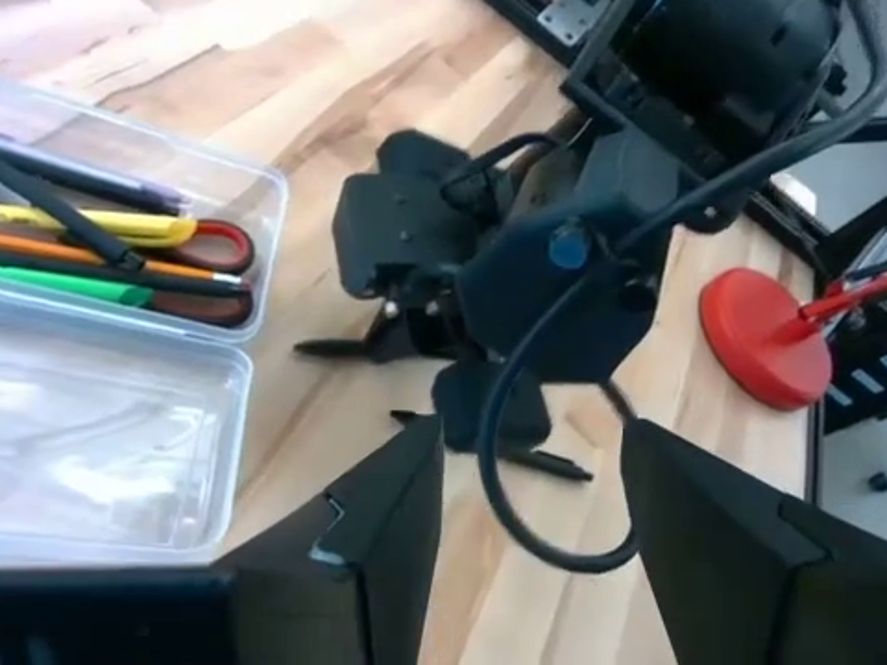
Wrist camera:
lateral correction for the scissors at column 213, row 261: Left.
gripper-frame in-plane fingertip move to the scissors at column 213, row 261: 178 mm left; 26 mm down.
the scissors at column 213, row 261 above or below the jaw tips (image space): Above.
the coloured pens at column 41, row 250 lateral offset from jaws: 245 mm left.
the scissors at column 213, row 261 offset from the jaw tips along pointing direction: 269 mm.
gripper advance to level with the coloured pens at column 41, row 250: 216 mm.
